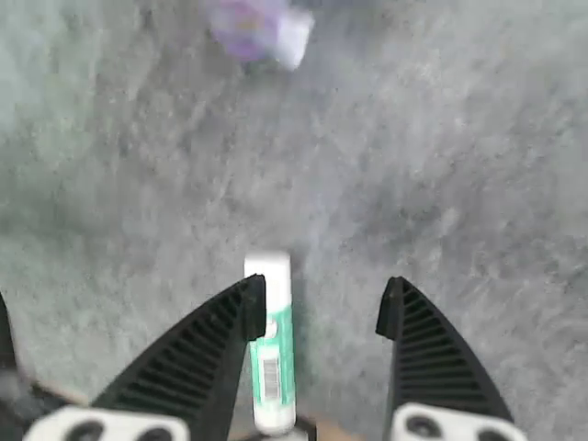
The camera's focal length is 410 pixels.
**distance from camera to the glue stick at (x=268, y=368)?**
Approx. 0.179 meters

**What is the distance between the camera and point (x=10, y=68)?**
Approx. 0.177 meters

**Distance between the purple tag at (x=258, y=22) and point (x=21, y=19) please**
Approx. 0.101 meters

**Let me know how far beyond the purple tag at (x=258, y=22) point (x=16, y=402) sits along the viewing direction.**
Approx. 0.028 meters

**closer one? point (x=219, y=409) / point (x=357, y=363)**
Point (x=219, y=409)

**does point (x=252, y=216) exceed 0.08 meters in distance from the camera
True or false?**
True

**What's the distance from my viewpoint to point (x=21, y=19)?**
Approx. 0.175 meters

